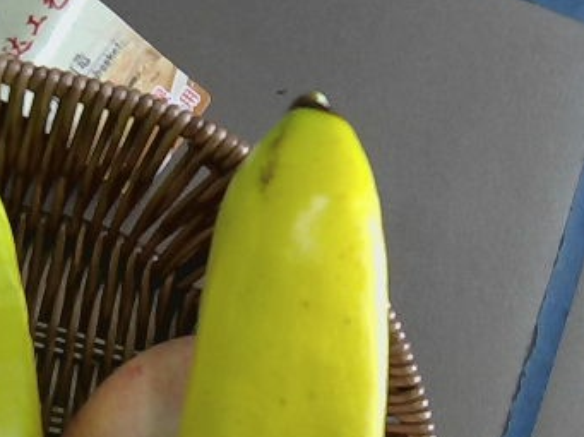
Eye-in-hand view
Question: Which is the more distant of pixel (x=216, y=160) and pixel (x=31, y=391)?
Answer: Pixel (x=216, y=160).

Question: Which is the more distant of pixel (x=230, y=249) and pixel (x=148, y=254)?
Answer: Pixel (x=148, y=254).

Question: Find out if pixel (x=237, y=131) is farther than 40 centimetres from the camera
Answer yes or no.
Answer: No.

Question: How far away does pixel (x=148, y=235) sit from the point where this was shot? [cm] No need to be exact.
Answer: 22 centimetres.

Question: Any idea how far pixel (x=148, y=254) is from pixel (x=230, y=249)? [cm] No need to be exact.
Answer: 9 centimetres.

Question: Depth to pixel (x=48, y=256), please. [cm] No need to be exact.
Answer: 22 centimetres.

